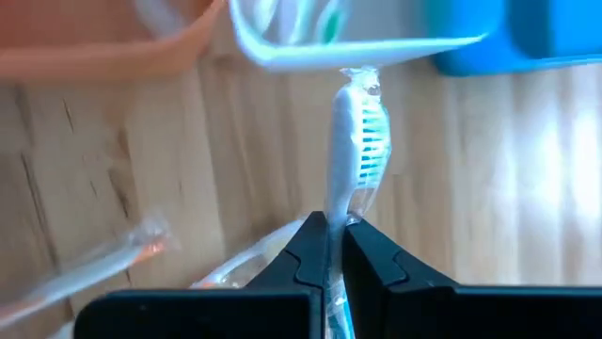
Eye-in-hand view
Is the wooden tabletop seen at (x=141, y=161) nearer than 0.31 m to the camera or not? Yes
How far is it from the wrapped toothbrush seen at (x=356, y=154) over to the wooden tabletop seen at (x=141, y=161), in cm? 13.7 cm
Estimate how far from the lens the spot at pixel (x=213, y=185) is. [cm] 18.3 cm
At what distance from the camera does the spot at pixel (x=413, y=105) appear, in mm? 211 mm
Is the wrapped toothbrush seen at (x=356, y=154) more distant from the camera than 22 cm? No
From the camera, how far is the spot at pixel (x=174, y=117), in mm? 176 mm
